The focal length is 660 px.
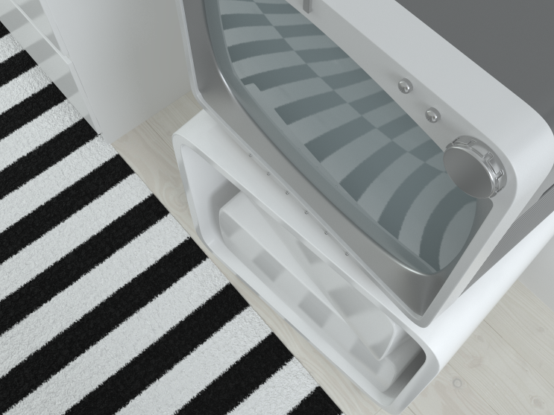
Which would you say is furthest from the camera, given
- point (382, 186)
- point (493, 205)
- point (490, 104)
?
point (382, 186)

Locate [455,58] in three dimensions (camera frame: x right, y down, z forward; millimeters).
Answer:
(122, -102, 455)

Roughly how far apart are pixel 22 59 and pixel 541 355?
4.19 feet

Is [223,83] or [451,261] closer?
[451,261]

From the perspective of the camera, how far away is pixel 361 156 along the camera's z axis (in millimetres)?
611

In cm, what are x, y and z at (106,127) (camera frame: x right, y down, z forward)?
(-36, -17, 137)

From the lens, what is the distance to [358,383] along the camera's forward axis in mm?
1101

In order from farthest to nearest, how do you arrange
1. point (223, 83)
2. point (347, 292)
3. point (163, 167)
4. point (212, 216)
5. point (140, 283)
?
point (163, 167)
point (140, 283)
point (212, 216)
point (347, 292)
point (223, 83)

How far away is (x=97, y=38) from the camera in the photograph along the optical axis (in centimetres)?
117

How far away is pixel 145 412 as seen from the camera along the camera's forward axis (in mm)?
1170

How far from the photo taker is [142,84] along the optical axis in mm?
1354

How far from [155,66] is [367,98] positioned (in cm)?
88

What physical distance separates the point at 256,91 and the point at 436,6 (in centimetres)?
28

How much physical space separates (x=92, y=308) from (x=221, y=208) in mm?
379

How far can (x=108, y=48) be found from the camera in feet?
3.96

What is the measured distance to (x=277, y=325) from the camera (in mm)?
1245

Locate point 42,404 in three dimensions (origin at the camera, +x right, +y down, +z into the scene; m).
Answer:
(-0.42, 0.35, 1.18)

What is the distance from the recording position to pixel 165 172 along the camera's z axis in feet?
4.57

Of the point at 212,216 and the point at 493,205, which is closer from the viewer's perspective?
the point at 493,205

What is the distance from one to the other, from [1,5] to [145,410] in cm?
88

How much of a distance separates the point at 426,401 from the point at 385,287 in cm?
54

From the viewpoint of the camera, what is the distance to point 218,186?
3.61 ft

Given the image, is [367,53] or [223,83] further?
[223,83]
